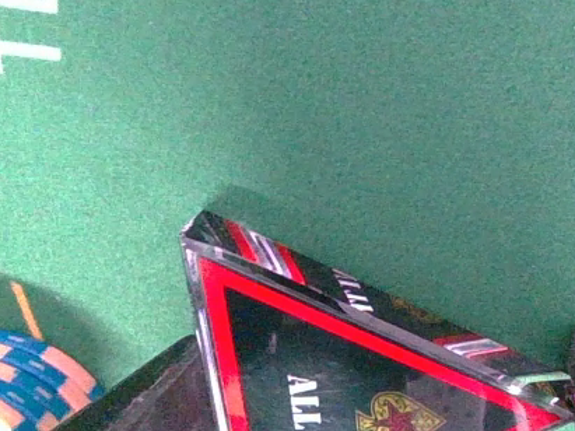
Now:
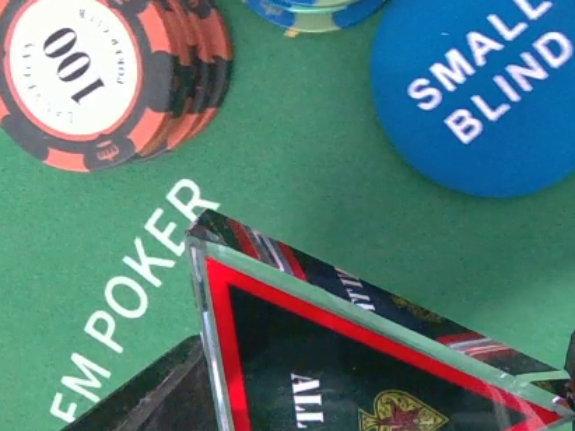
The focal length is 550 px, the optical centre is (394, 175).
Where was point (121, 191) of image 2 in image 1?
out of view
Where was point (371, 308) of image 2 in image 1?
moved
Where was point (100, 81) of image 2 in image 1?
out of view
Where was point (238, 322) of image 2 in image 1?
moved
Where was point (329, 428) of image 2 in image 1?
moved
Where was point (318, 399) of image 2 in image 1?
moved
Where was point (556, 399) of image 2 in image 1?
moved
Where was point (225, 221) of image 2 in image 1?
on the gripper
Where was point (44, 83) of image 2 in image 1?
out of view
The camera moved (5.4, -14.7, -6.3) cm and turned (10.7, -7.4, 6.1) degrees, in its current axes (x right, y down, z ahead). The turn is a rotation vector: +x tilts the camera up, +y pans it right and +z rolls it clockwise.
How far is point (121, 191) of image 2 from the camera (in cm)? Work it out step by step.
Match in image 1: out of view, so can't triangulate
Depth by eye ≈ 12.2 cm
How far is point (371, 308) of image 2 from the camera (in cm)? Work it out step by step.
Match in image 1: it moved, so can't triangulate
Depth by eye ≈ 8.4 cm
